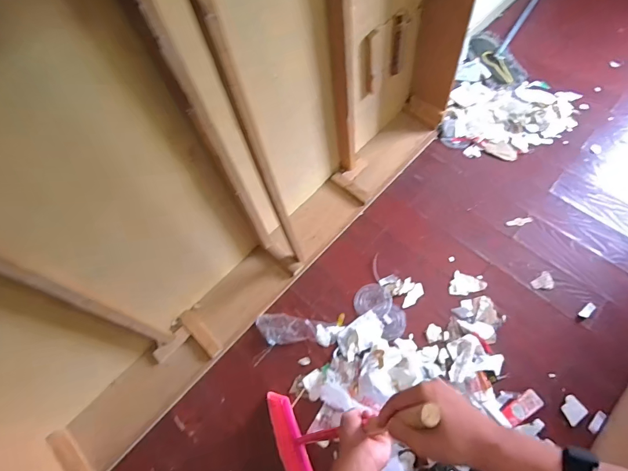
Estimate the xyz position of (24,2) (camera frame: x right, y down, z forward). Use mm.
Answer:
(-534, -432, 715)

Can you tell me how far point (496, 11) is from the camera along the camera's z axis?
1.996 m

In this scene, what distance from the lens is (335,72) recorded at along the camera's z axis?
118.1cm

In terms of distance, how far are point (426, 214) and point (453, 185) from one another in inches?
7.53

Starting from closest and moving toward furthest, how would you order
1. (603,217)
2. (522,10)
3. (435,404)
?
(435,404) → (603,217) → (522,10)

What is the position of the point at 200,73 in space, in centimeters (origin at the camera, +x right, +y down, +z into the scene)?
(-23.5, -33.8, 78.7)

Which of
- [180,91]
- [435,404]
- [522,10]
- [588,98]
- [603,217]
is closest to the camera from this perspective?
[435,404]

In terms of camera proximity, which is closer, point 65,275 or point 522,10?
point 65,275

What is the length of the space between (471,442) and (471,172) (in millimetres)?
1435

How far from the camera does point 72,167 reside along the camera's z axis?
0.859m

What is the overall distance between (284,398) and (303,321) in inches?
10.33

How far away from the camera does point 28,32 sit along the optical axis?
74.2 cm

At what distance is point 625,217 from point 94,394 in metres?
2.141

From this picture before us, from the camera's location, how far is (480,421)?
1.118 ft

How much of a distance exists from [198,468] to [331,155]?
3.927ft

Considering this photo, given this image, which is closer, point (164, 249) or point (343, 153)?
point (164, 249)

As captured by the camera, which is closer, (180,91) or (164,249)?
(180,91)

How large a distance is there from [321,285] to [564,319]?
87.8 centimetres

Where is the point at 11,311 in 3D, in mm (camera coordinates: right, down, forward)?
(-929, 234, 1196)

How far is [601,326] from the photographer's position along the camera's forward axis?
1.236 m

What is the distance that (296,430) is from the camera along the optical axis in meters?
1.159

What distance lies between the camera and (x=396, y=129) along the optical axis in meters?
1.679

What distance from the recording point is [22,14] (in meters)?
0.721
